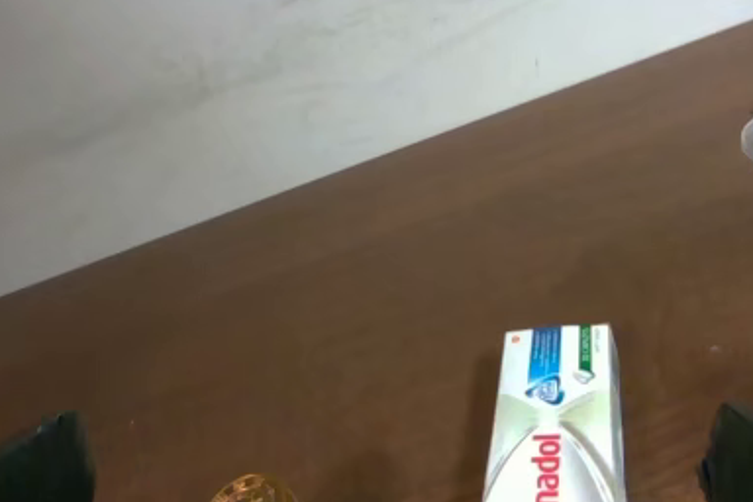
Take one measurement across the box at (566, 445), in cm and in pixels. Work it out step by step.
Real size ≈ 5.1 cm
Endpoints: (491, 445), (620, 445)
Size in pixels = 620 - 491 = 129 px
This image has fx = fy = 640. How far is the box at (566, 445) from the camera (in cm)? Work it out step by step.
Depth = focal length * real size / size in pixels = 640 * 5.1 / 129 = 25.3 cm
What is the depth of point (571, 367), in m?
0.29
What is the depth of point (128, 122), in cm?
59.6
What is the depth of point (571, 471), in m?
0.24
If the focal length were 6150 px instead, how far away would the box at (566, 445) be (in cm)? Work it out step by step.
Depth = focal length * real size / size in pixels = 6150 * 5.1 / 129 = 243.1 cm
